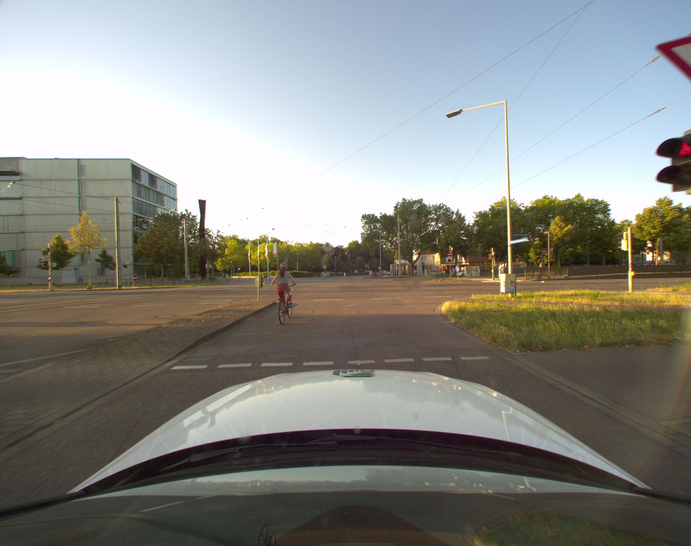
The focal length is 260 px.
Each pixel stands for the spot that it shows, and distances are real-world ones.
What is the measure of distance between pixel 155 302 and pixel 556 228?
47005 millimetres

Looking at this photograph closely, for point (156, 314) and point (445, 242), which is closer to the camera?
point (156, 314)

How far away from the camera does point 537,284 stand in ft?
64.0

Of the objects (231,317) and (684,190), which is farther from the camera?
(231,317)

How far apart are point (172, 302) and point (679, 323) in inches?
723

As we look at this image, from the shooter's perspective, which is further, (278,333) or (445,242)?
(445,242)

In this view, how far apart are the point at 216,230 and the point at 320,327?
50953 millimetres

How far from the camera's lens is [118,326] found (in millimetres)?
7770

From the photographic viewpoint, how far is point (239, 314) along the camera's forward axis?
326 inches

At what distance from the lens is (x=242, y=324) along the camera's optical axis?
744 cm

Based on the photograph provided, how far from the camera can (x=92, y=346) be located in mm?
5087

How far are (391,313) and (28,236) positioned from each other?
3279 inches

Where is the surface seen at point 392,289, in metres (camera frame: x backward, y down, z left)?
(-18.62, 1.27, -3.05)

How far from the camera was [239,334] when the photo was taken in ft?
20.6

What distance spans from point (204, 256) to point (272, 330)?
52.7m

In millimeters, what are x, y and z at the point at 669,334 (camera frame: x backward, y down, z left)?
(-5212, 1250, -6438)

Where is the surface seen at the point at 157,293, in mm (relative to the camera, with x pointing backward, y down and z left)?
(-18779, 1560, 14030)

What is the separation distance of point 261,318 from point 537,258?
83.8 m

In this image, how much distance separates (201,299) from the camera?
47.1ft

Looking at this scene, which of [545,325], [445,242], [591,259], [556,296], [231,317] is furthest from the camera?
[591,259]

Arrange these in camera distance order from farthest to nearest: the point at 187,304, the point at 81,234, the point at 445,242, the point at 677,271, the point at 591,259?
1. the point at 591,259
2. the point at 445,242
3. the point at 677,271
4. the point at 81,234
5. the point at 187,304

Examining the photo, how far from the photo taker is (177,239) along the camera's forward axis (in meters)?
50.7

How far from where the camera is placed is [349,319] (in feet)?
26.6
